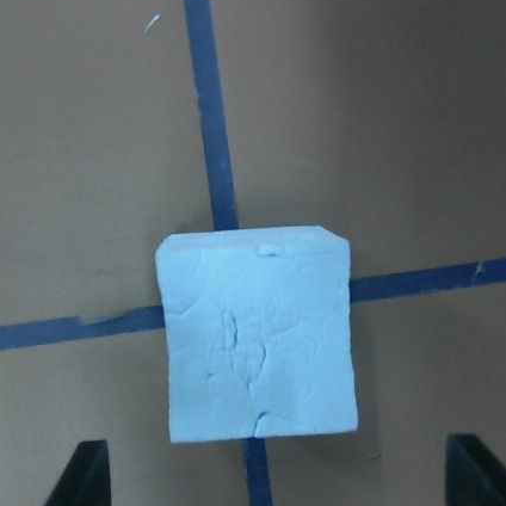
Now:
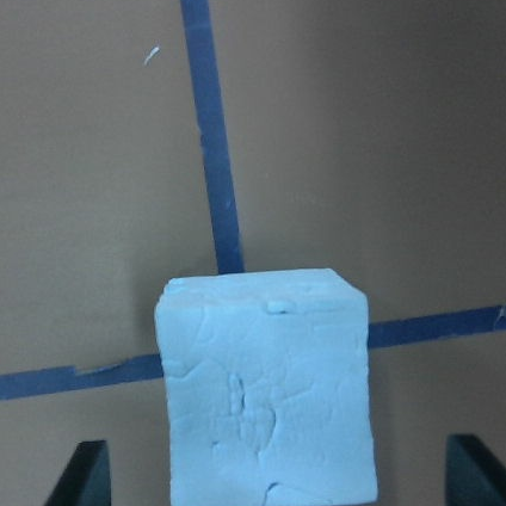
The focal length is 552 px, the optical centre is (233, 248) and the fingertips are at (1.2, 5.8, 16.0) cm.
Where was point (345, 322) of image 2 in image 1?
[329, 265]
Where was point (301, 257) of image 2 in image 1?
[292, 215]
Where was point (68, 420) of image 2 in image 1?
[73, 367]
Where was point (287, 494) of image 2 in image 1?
[275, 423]
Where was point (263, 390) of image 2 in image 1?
[254, 327]
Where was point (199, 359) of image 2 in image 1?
[196, 297]
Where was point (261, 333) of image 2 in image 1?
[253, 274]
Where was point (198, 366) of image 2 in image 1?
[195, 304]
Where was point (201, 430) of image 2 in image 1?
[197, 362]
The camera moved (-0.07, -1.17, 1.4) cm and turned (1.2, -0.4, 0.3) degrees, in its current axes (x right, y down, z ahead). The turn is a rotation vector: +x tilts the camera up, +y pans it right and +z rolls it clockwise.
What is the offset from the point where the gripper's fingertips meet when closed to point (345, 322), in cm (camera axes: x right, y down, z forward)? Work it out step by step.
Match in image 1: (329, 265)
Lens distortion: small
Corrected for the turn = (329, 265) rotated by (-1.2, 0.4, -0.3) degrees = (333, 276)
Disparity in y = 276 − 322 = -46 px
Pixels from centre = 276 − 248 = 28 px
Depth = (focal length × move down − pixels from centre × move ahead) / disparity = (552 × (-1.17) − 28 × 1.4) / (-46) = (-645.84 − 39.2) / (-46) = -685.04 / (-46) = 14.9 cm
Right of the camera = (x − centre x) × depth / focal length = (345 − 233) × 14.9 / 552 = 3.0 cm
Down from the camera = (y − centre y) × depth / focal length = (322 − 248) × 14.9 / 552 = 2.0 cm
Offset = (right, down, depth) − fingertips = (3.0, 2.0, 14.9) − (1.2, 5.8, 16.0) = (1.8, -3.8, -1.1) cm
Between the fingers? no
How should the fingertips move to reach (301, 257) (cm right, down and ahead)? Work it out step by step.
Match in image 1: (292, 215)
Lens distortion: small
Corrected for the turn = (292, 215) rotated by (-1.2, 0.4, -0.3) degrees = (296, 226)
Disparity in y = 226 − 257 = -31 px
Pixels from centre = 226 − 248 = -22 px
Depth = (focal length × move down − pixels from centre × move ahead) / disparity = (552 × (-1.17) − (-22) × 1.4) / (-31) = (-645.84 − (-30.8)) / (-31) = -615.04 / (-31) = 19.8 cm
Right of the camera = (x − centre x) × depth / focal length = (301 − 233) × 19.8 / 552 = 2.4 cm
Down from the camera = (y − centre y) × depth / focal length = (257 − 248) × 19.8 / 552 = 0.3 cm
Offset = (right, down, depth) − fingertips = (2.4, 0.3, 19.8) − (1.2, 5.8, 16.0) = (1.2, -5.5, 3.8) cm
Between the fingers? no
